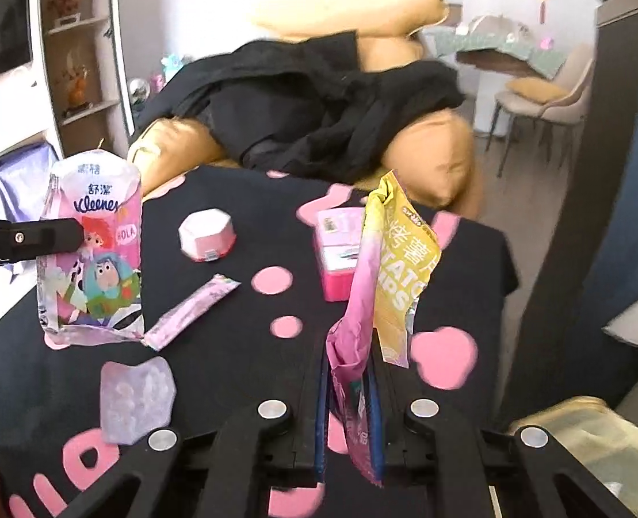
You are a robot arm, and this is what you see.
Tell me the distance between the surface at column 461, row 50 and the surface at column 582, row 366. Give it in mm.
2295 millimetres
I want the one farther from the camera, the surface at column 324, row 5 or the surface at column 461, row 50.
the surface at column 461, row 50
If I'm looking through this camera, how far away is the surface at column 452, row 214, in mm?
507 millimetres
